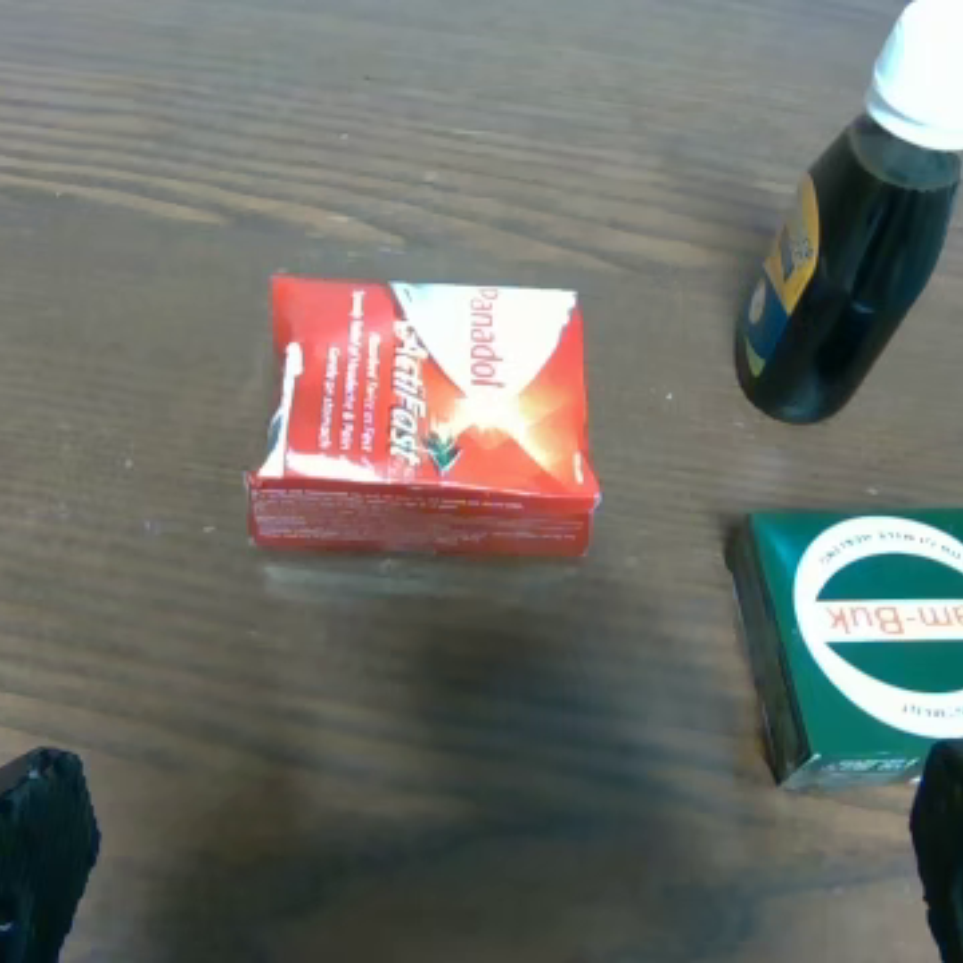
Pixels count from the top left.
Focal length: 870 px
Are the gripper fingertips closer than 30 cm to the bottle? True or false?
true
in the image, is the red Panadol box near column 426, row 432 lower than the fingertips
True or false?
False.
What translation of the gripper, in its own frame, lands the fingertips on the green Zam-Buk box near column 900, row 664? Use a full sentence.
In the end effector's own frame, reaching the green Zam-Buk box near column 900, row 664 takes a move of 9.5 cm right, 5.1 cm down and 8.8 cm forward.
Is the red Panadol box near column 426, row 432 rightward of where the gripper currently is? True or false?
false
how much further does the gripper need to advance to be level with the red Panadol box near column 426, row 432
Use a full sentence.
The approach-axis offset between the TCP and the red Panadol box near column 426, row 432 is 12.6 cm.
